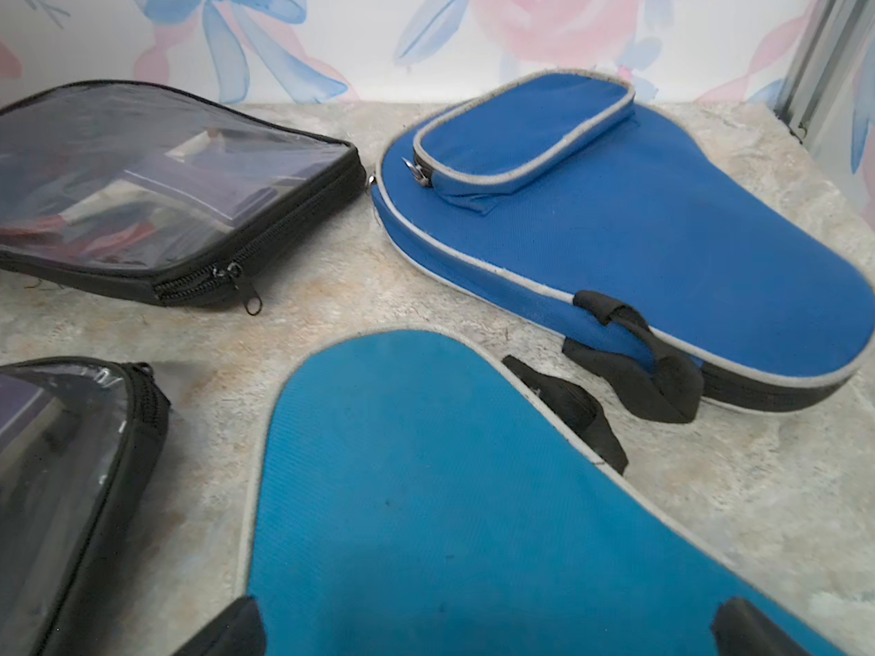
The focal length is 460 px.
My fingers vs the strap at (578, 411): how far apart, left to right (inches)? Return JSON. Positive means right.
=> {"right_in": 1.2}
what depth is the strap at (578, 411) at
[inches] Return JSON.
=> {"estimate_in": 7.8}
